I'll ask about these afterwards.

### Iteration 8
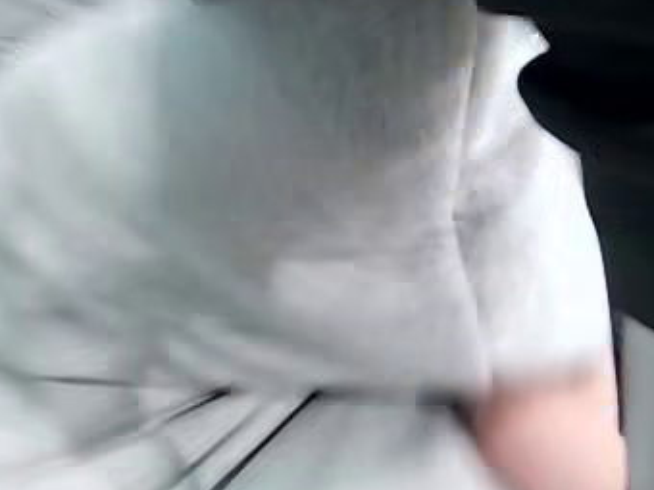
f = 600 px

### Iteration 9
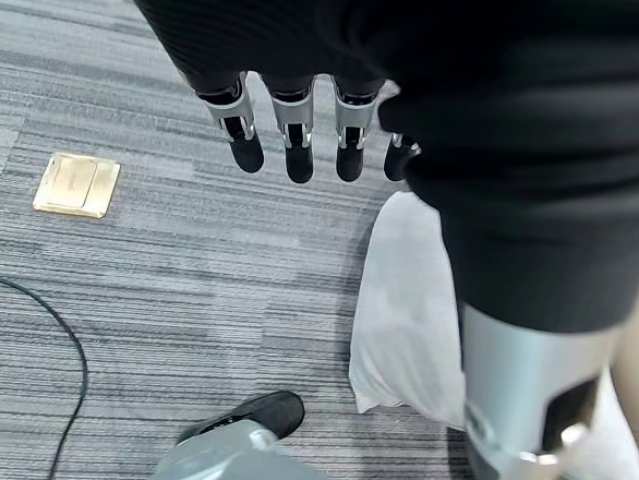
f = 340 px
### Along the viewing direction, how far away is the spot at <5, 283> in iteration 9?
51.0cm or so.

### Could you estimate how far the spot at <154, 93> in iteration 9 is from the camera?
Maybe 67.6cm.

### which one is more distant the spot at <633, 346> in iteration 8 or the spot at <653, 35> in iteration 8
the spot at <633, 346> in iteration 8

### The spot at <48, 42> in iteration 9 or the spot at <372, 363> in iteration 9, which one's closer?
The spot at <372, 363> in iteration 9, I think.

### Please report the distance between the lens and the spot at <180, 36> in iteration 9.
Approximately 8.6cm.

